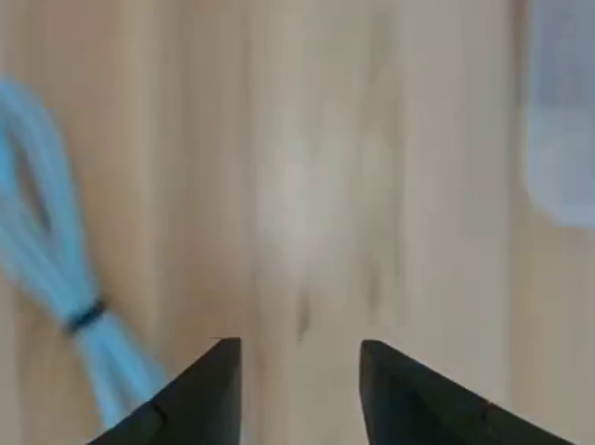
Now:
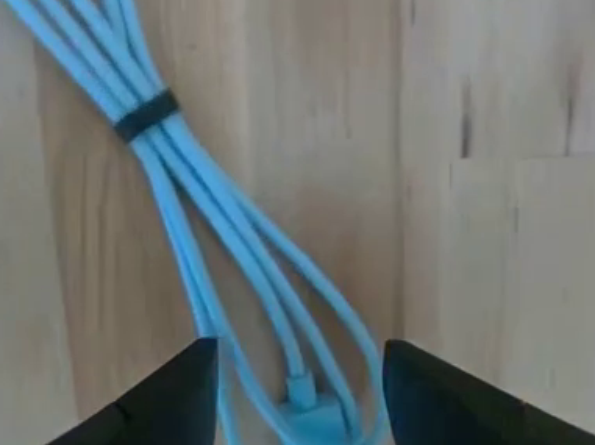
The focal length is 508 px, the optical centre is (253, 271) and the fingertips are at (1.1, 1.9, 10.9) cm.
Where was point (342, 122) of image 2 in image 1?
[218, 319]
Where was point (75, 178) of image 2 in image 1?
[34, 360]
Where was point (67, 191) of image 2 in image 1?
[29, 369]
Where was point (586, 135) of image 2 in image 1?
[388, 311]
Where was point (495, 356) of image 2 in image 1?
out of view
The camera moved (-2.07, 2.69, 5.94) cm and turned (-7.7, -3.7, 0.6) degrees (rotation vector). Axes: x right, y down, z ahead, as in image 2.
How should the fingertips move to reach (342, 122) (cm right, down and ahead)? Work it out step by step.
In image 1: (218, 319)
Lens distortion: small
With the camera's turn undone = (218, 319) rotated by (7.7, 3.7, -0.6) degrees = (251, 251)
Disparity in y = 251 - 122 = 129 px
Pixels from centre = 251 - 271 = -20 px
Depth = (focal length * move down - pixels from centre * move ahead) / disparity = (508 * 2.69 - (-20) * 5.94) / 129 = (1366.52 - (-118.8)) / 129 = 1485.32 / 129 = 11.5 cm
Right of the camera = (x - centre x) * depth / focal length = (342 - 253) * 11.5 / 508 = 2.0 cm
Down from the camera = (y - centre y) * depth / focal length = (122 - 271) * 11.5 / 508 = -3.4 cm
Offset = (right, down, depth) - fingertips = (2.0, -3.4, 11.5) - (1.1, 1.9, 10.9) = (0.9, -5.3, 0.6) cm
If I closed now, would that point be between the fingertips? no
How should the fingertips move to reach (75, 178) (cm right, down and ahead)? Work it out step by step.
In image 1: (34, 360)
Lens distortion: small
With the camera's turn undone = (34, 360) rotated by (7.7, 3.7, -0.6) degrees = (75, 292)
Disparity in y = 292 - 178 = 114 px
Pixels from centre = 292 - 271 = 21 px
Depth = (focal length * move down - pixels from centre * move ahead) / disparity = (508 * 2.69 - 21 * 5.94) / 114 = (1366.52 - 124.74) / 114 = 1241.78 / 114 = 10.9 cm
Right of the camera = (x - centre x) * depth / focal length = (75 - 253) * 10.9 / 508 = -3.8 cm
Down from the camera = (y - centre y) * depth / focal length = (178 - 271) * 10.9 / 508 = -2.0 cm
Offset = (right, down, depth) - fingertips = (-3.8, -2.0, 10.9) - (1.1, 1.9, 10.9) = (-4.9, -3.9, 0.0) cm
If I closed now, would that point be between the fingertips? no
